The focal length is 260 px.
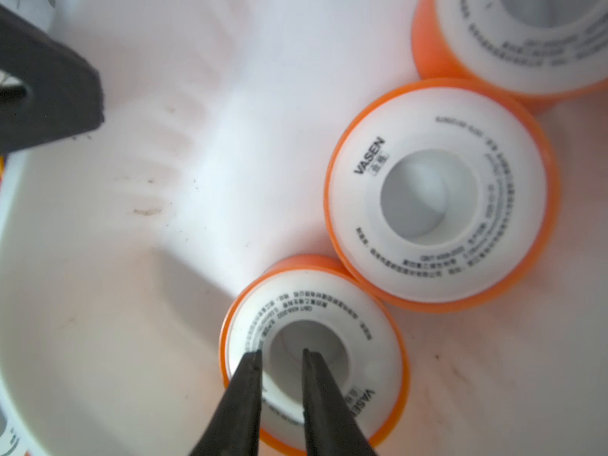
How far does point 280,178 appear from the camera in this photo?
0.12m

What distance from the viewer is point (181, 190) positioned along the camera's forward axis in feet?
0.39

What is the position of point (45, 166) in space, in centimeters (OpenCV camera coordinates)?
(-7.8, -1.7, 6.9)

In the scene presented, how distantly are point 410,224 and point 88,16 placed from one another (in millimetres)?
124

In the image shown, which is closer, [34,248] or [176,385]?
[34,248]

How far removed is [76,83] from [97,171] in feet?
0.10

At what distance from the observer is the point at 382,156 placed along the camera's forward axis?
0.09 metres

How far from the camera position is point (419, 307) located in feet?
0.31

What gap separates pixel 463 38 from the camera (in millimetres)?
87

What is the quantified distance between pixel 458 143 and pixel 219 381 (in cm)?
13.6

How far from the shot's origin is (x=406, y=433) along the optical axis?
12.5cm

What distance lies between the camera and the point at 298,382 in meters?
0.11

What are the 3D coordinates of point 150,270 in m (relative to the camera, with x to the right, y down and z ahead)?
(-0.077, 0.020, 0.122)

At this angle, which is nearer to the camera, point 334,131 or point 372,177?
point 372,177

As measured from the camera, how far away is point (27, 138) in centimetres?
5.8

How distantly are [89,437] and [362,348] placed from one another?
0.318 feet

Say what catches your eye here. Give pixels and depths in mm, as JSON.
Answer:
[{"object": "storage box", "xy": [108, 284], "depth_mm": 103}]
